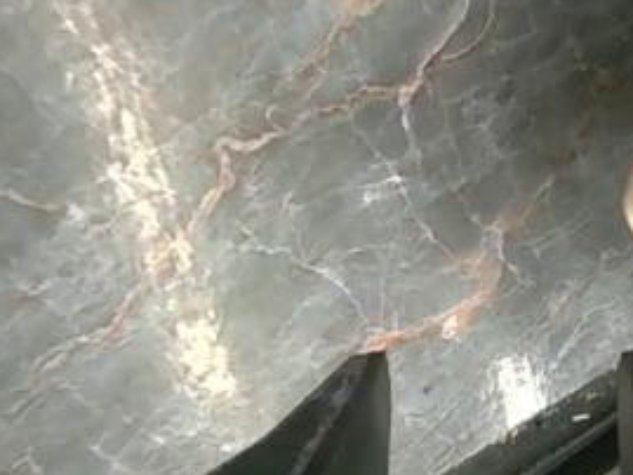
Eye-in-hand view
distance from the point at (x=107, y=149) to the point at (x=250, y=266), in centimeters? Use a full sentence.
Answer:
A straight line from the point at (x=107, y=149) to the point at (x=250, y=266) would be 4.3 centimeters long.
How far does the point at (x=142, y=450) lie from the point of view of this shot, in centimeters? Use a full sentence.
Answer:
The point at (x=142, y=450) appears at a camera distance of 24.0 centimeters.
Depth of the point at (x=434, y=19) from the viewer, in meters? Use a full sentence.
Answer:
The point at (x=434, y=19) is at a depth of 0.249 meters.
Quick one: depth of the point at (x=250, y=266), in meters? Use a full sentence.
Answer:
In camera coordinates, the point at (x=250, y=266) has a depth of 0.242 meters.
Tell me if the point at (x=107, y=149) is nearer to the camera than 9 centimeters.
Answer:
no
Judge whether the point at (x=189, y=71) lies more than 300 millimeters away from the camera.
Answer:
no
